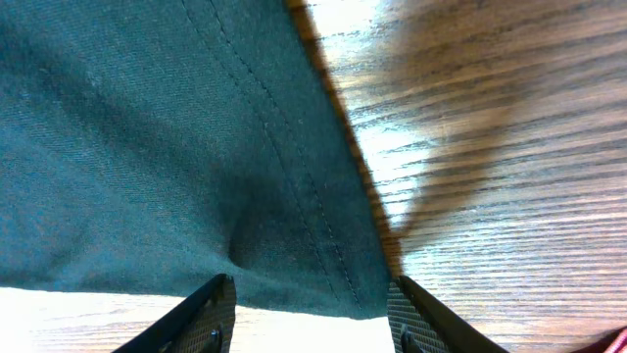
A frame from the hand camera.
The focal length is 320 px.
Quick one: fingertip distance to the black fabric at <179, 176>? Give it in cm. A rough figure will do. 5 cm
